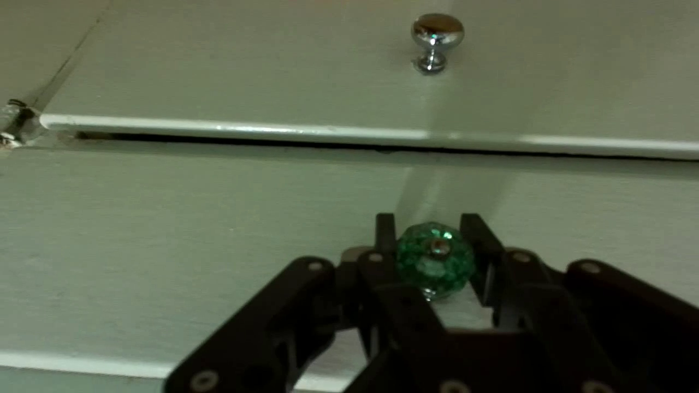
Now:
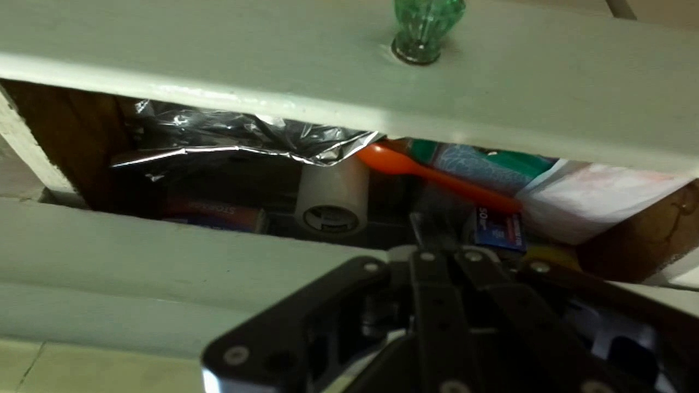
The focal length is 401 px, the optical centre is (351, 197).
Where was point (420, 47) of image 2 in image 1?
moved
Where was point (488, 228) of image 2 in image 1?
hidden
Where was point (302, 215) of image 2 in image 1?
hidden
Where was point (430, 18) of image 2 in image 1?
moved
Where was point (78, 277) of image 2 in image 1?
out of view
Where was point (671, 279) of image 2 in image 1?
out of view
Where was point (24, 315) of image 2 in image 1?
out of view
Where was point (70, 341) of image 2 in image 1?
out of view
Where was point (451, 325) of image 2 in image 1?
on the gripper
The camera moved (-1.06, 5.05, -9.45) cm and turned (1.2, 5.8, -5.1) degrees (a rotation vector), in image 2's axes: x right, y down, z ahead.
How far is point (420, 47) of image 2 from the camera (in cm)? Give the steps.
Match in image 1: it moved, so can't triangulate
Depth ≈ 18.0 cm
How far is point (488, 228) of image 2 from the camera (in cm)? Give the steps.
Match in image 1: hidden, so can't triangulate
Depth ≈ 33.0 cm
